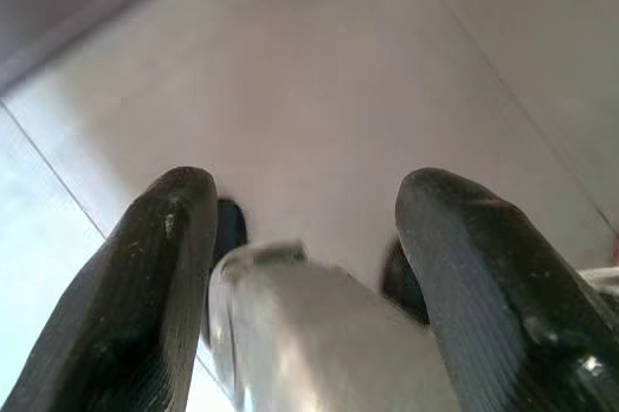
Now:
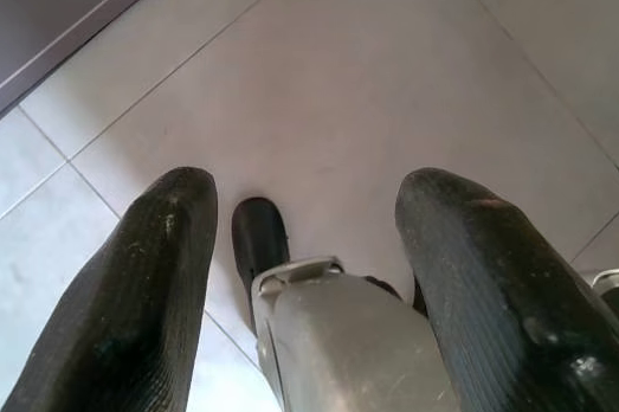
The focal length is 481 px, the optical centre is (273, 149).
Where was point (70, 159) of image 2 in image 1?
[46, 156]
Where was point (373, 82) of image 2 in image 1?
[350, 100]
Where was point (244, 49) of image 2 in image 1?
[228, 59]
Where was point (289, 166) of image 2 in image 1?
[265, 175]
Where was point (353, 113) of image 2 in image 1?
[329, 128]
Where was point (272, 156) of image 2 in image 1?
[250, 165]
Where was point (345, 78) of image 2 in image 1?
[323, 94]
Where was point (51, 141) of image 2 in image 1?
[29, 137]
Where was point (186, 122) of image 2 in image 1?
[167, 127]
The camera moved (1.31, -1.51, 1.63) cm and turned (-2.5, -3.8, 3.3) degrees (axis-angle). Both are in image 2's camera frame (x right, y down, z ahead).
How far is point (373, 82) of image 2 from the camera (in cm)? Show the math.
Match in image 1: (350, 100)
Lens distortion: small
Corrected for the turn = (350, 100) rotated by (2.5, 3.8, -3.3) degrees = (380, 73)
Shift in y = 73 − 82 = -9 px, too small to triangulate
Estimated depth ≈ 65.4 cm
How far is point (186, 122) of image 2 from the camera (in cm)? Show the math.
Match in image 1: (167, 127)
Lens distortion: small
Corrected for the turn = (167, 127) rotated by (2.5, 3.8, -3.3) degrees = (198, 111)
Shift in x = 198 − 186 = 12 px
Pixels from centre = 198 − 273 = -75 px
Depth = (focal length × move right − pixels from centre × move ahead) ÷ shift = (481 × 1.31 − (-75) × 1.63) ÷ 12 = (630.11 − (-122.25)) ÷ 12 = 752.36 ÷ 12 = 62.7 cm
